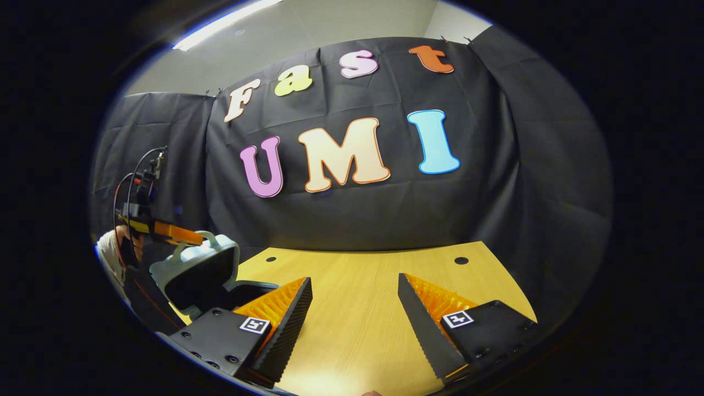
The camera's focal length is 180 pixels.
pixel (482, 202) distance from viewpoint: 0.578m
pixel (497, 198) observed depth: 0.558m
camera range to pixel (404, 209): 0.666m
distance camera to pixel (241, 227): 0.906m
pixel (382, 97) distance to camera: 0.615m
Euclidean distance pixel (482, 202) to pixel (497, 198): 0.089m
